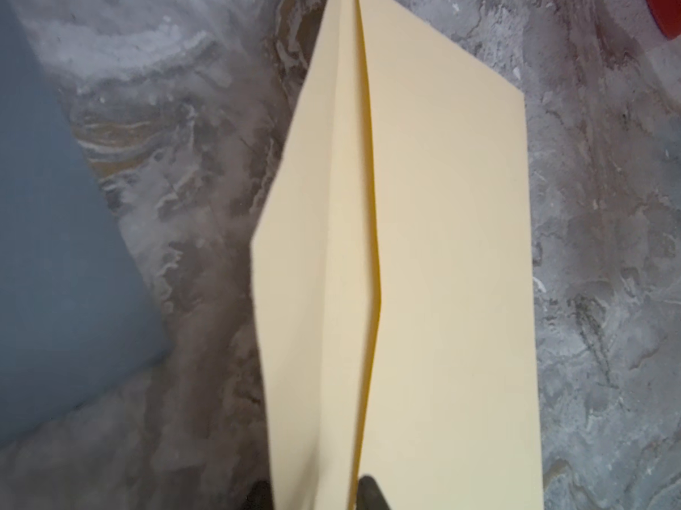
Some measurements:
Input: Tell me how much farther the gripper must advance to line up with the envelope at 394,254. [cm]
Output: 5.5
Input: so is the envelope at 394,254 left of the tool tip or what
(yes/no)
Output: no
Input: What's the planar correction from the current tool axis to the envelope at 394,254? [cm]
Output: right 2.6, up 3.7
